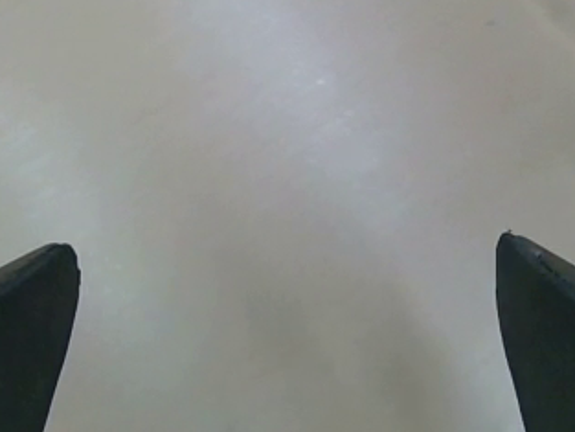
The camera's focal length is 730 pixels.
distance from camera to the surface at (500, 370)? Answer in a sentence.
It's roughly 11.0 in from the lens.

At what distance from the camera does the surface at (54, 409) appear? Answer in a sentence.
That's 11.9 in.

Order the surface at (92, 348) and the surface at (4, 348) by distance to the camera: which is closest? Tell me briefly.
The surface at (4, 348), I think.

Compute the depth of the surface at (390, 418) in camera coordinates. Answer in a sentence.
Its depth is about 11.1 in.

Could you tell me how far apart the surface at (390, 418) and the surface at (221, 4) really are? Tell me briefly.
7.5 in

